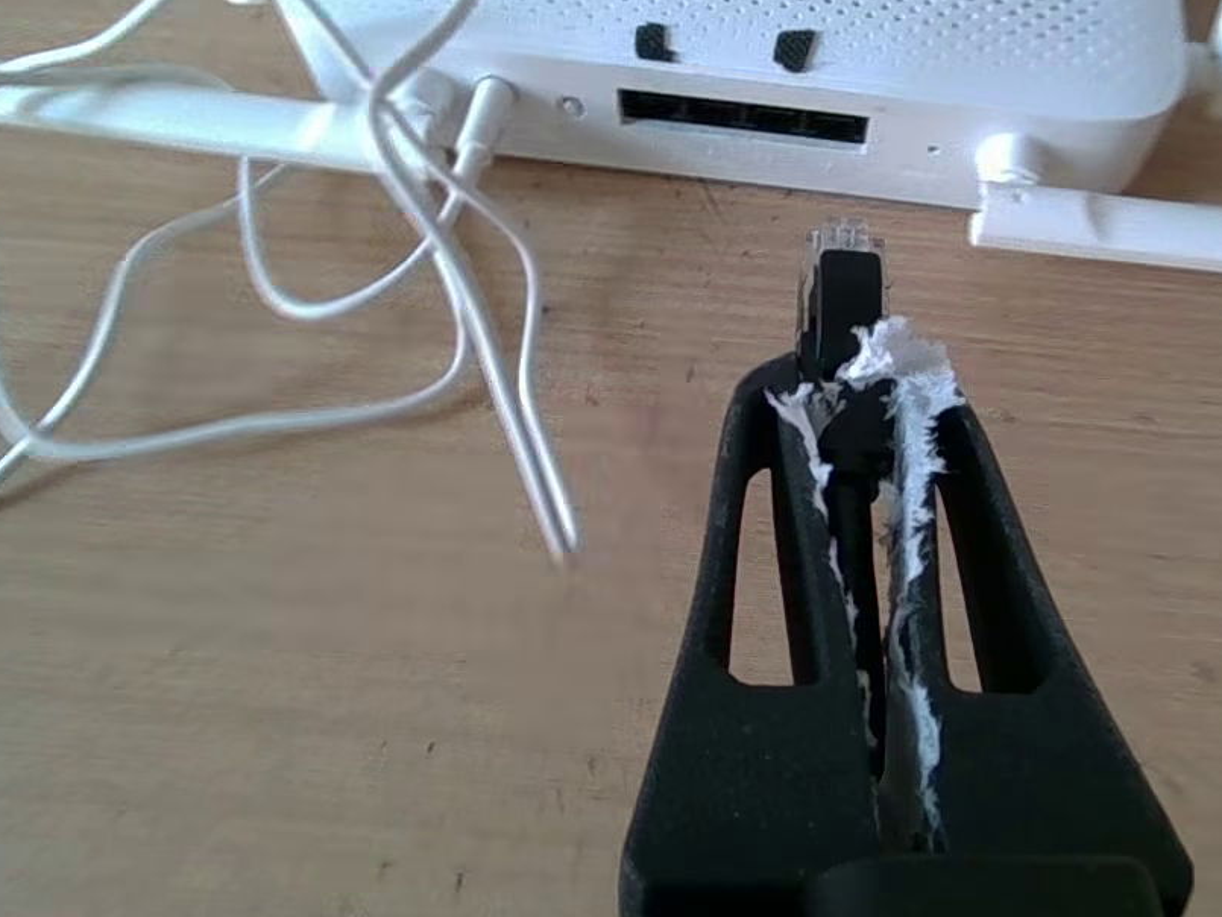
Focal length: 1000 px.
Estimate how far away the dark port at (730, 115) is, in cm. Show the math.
Actual span ≈ 5.5 cm
Opposite edges: (618, 105), (868, 129)
Span in pixels = √((868 - 618)² + (129 - 105)²) = 251 px
Distance = focal length · actual span / span in pixels = 1000 · 5.5 / 251 = 21.9 cm
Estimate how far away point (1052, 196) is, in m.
0.206
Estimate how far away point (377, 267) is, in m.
0.223
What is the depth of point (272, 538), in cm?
19.8
